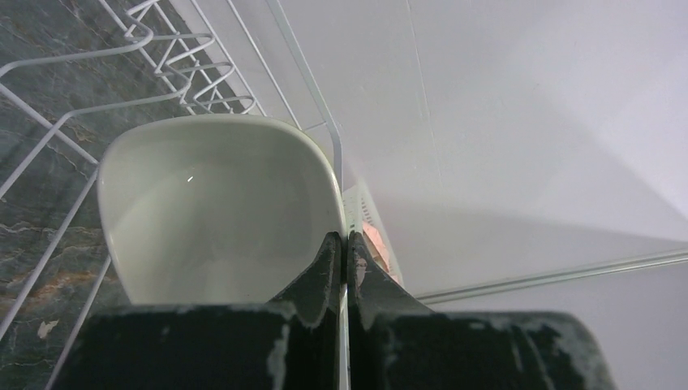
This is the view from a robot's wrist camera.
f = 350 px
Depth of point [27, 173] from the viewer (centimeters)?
About 19.1 cm from the camera.
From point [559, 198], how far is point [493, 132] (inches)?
roughly 10.8 in
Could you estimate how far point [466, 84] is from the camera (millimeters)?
Its depth is about 491 mm.
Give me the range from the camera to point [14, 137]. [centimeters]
That's 18.9 cm.
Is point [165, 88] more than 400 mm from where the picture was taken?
no
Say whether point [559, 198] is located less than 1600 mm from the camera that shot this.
yes
